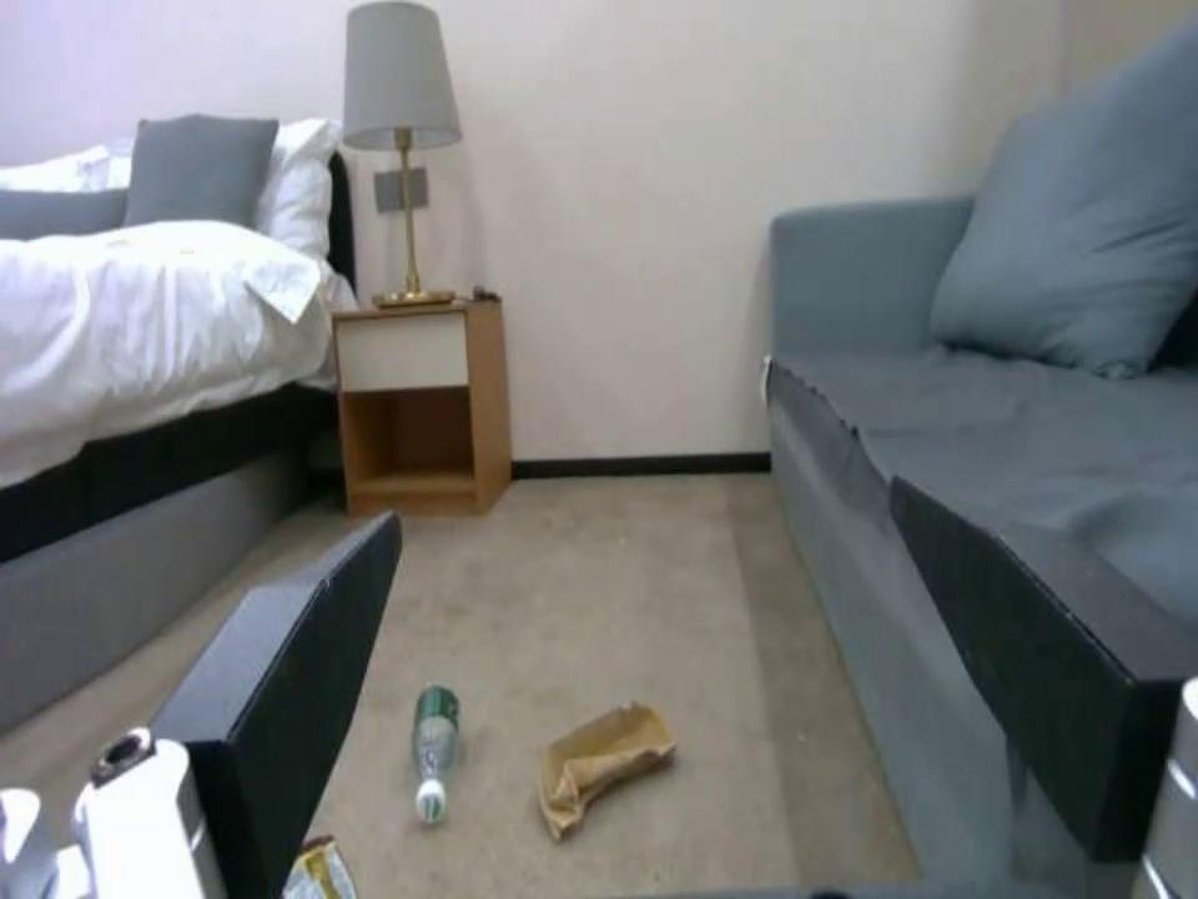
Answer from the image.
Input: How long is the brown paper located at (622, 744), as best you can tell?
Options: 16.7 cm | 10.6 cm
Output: 16.7 cm
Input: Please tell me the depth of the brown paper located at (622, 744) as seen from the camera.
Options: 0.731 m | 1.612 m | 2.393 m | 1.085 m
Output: 0.731 m
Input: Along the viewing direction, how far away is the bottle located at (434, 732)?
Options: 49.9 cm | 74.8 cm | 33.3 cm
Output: 74.8 cm
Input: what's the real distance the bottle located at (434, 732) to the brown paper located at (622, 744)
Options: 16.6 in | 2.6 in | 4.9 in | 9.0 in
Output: 9.0 in
